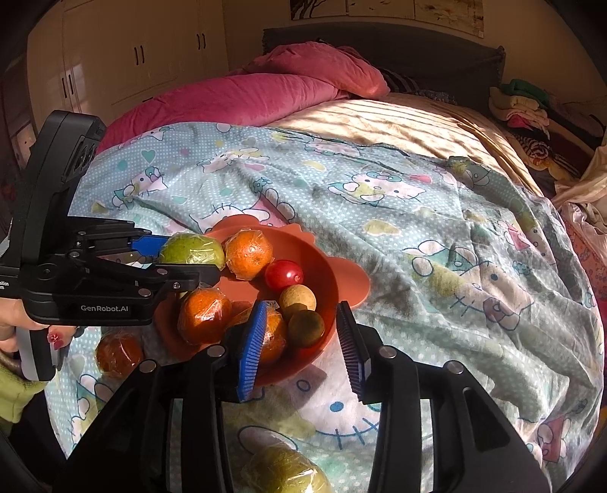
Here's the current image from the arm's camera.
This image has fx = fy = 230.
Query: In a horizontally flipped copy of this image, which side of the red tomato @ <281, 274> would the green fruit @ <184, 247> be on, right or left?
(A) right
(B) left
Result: (A) right
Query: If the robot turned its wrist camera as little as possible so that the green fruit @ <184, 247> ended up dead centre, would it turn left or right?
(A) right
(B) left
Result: (B) left
